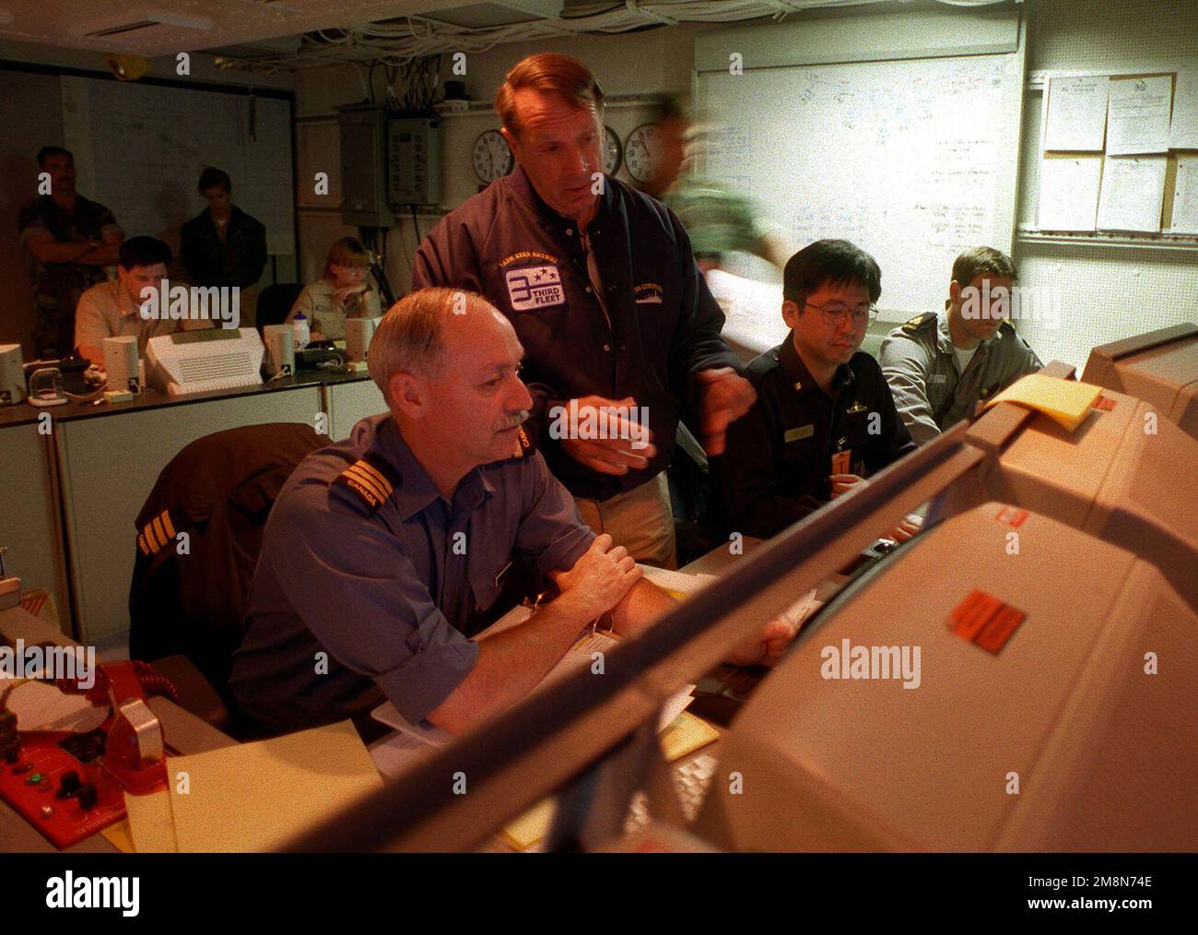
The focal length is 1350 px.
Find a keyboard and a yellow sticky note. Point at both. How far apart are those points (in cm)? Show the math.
Keyboard: at (683, 787), depth ≈ 197.2 cm
Yellow sticky note: at (1051, 398), depth ≈ 183.0 cm
Difference in the image plane ≈ 74.4 cm
Depth difference = 197.2 − 183.0 = 14.2 cm
Straight-line distance = √(difference in the image plane² + depth difference²) = √(74.4² + 14.2²) = 75.7 cm
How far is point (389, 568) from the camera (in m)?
2.217
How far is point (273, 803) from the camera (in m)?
1.926
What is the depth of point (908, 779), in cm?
130.3
